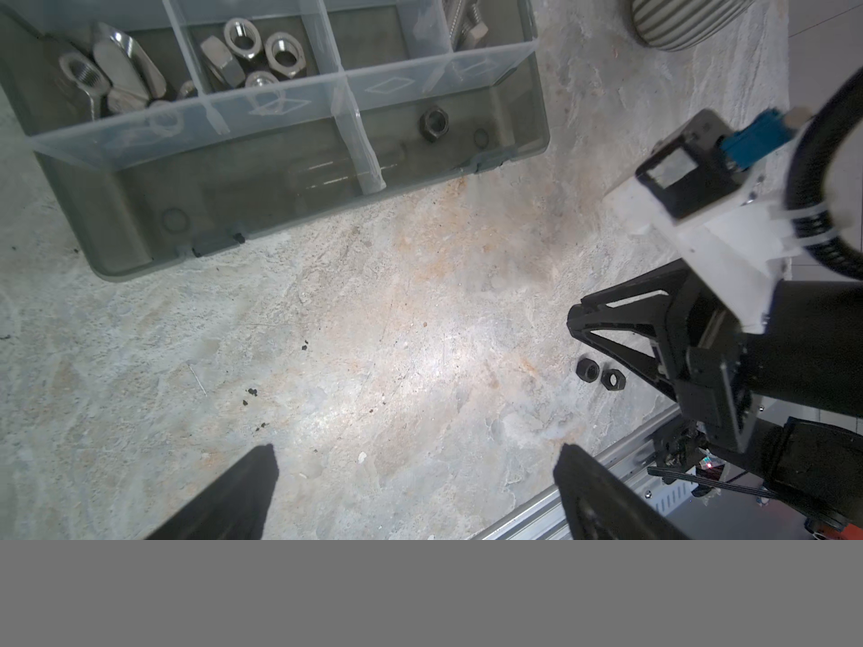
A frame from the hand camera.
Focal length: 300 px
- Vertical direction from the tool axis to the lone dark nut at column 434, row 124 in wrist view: up
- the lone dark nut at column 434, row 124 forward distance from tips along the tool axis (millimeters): 217
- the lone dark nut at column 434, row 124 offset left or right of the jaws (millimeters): 18 right
